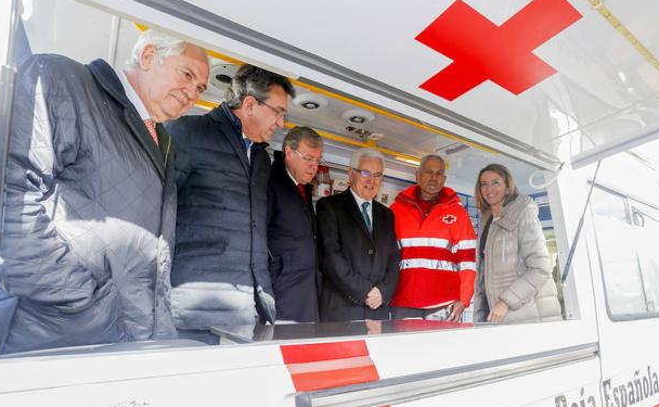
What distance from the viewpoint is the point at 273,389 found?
81cm

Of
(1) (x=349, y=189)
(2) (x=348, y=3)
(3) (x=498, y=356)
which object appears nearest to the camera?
(2) (x=348, y=3)

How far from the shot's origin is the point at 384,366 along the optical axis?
3.30ft

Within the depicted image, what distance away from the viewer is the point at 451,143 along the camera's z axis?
2.83 metres

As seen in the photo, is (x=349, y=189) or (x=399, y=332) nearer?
(x=399, y=332)

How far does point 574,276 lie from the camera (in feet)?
6.13

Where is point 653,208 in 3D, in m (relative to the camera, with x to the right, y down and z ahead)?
(2.58, 0.04, 3.06)

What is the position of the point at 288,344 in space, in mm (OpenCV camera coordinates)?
(-95, 326, 881)

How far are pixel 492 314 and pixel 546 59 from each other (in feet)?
4.53

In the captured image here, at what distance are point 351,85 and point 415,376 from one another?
906mm

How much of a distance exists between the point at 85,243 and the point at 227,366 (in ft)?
1.59

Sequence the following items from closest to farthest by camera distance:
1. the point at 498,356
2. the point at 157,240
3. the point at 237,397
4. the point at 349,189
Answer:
the point at 237,397, the point at 157,240, the point at 498,356, the point at 349,189

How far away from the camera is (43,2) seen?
3.60 feet

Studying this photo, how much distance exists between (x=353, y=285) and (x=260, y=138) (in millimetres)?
929

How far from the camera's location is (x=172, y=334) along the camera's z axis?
1119 mm

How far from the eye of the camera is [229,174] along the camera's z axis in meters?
1.53

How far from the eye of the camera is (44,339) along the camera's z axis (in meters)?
0.83

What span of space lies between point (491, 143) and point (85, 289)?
5.38 ft

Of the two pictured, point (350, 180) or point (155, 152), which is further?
point (350, 180)

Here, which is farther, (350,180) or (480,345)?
(350,180)

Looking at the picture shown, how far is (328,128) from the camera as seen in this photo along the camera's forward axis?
2587 mm

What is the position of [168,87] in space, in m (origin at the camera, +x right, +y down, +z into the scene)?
(-0.54, -0.39, 1.27)

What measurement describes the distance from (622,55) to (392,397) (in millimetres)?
1257
